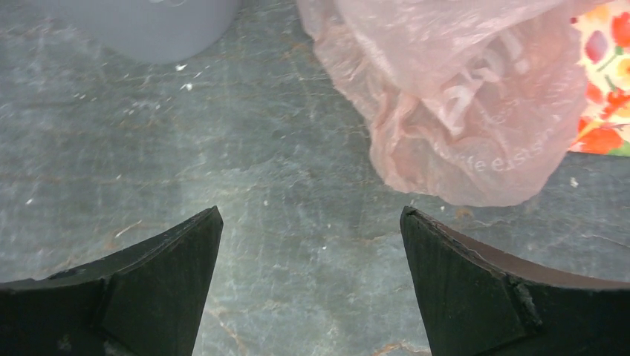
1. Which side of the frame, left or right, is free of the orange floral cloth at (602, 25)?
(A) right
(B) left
B
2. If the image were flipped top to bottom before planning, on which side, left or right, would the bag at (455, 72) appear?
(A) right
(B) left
A
